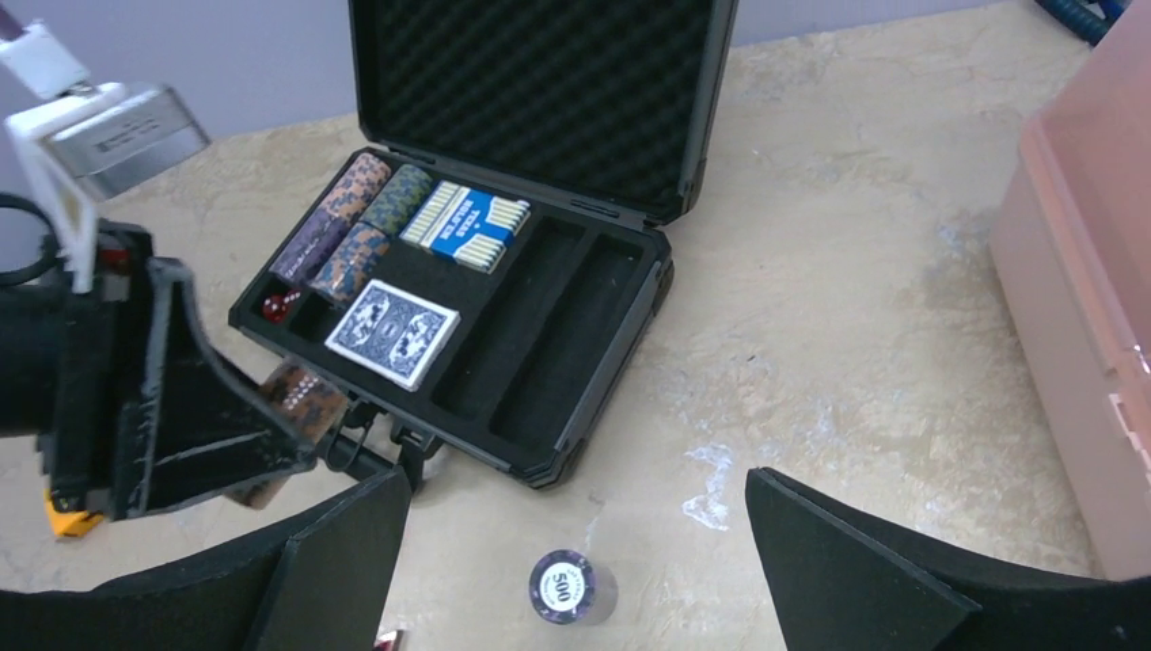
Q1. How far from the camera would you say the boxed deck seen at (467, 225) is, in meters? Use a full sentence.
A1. The boxed deck seen at (467, 225) has a depth from the camera of 0.481 m.

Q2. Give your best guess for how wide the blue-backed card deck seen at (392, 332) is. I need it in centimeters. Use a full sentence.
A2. The width of the blue-backed card deck seen at (392, 332) is 6.5 cm.

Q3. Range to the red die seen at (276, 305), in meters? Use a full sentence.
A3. From the viewpoint of this photo, the red die seen at (276, 305) is 0.507 m away.

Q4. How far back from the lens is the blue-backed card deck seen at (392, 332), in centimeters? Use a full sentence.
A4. Seen from the camera, the blue-backed card deck seen at (392, 332) lies at a depth of 45.0 cm.

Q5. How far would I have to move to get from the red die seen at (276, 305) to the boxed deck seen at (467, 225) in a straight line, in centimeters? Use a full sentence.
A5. Measured in 3D, the distance from the red die seen at (276, 305) to the boxed deck seen at (467, 225) is 18.5 cm.

